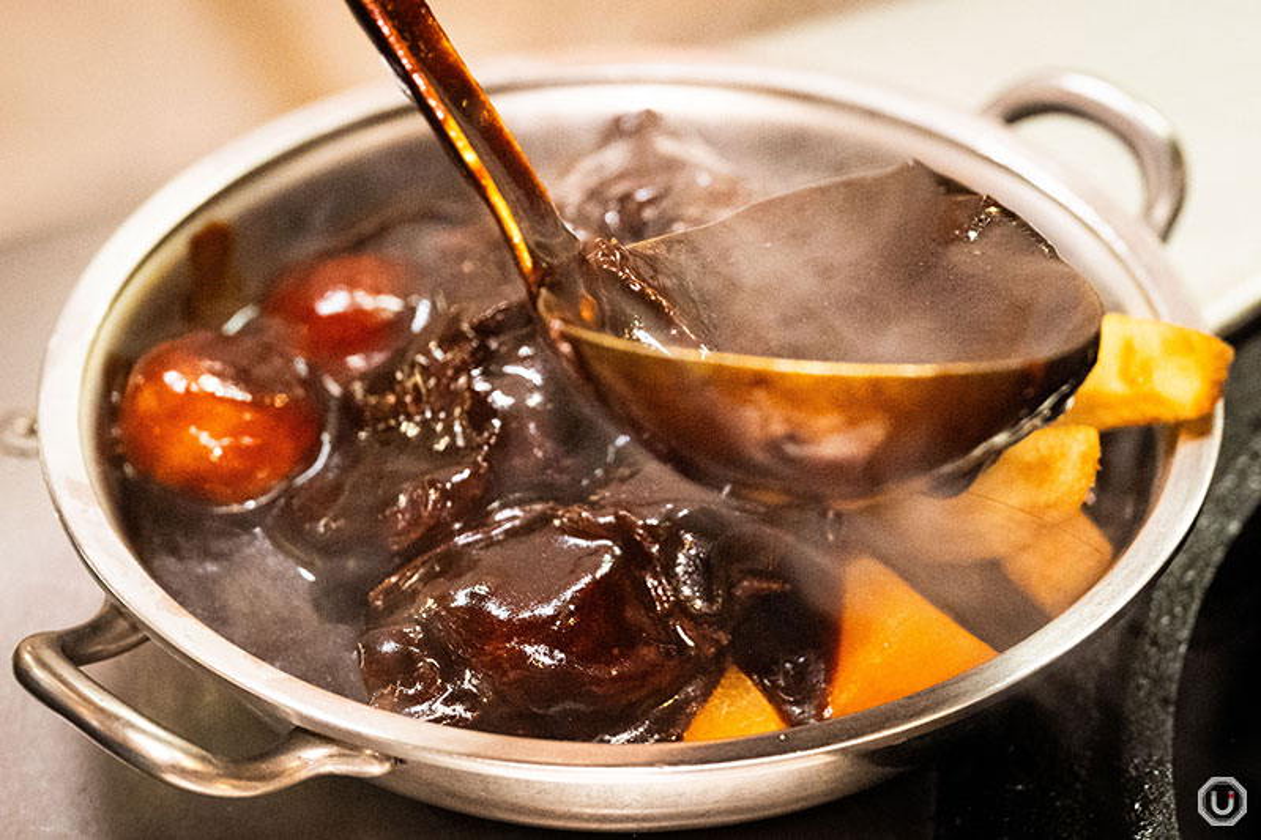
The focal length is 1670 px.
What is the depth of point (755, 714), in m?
0.31
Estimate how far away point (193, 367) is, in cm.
35.9
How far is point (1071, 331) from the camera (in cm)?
29.5
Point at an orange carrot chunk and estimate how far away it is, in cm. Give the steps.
Location: (894, 640)
Opposite edges: (840, 623), (979, 664)
Apparent size = √((979 - 840)² + (664 - 623)²) = 145 px
True size ≈ 2.7 cm
Depth = focal length · true size / apparent size = 1670 · 2.7 / 145 = 31.1 cm
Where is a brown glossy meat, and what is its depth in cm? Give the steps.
Location: (591, 624)
Opposite edges: (364, 639), (828, 624)
Apparent size = √((828 - 364)² + (639 - 624)²) = 464 px
True size ≈ 8.7 cm
Depth = focal length · true size / apparent size = 1670 · 8.7 / 464 = 31.3 cm
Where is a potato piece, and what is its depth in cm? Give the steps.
Location: (989, 503)
Opposite edges: (862, 547), (1096, 459)
Apparent size = √((1096 - 862)² + (547 - 459)²) = 250 px
True size ≈ 4.9 cm
Depth = focal length · true size / apparent size = 1670 · 4.9 / 250 = 32.7 cm
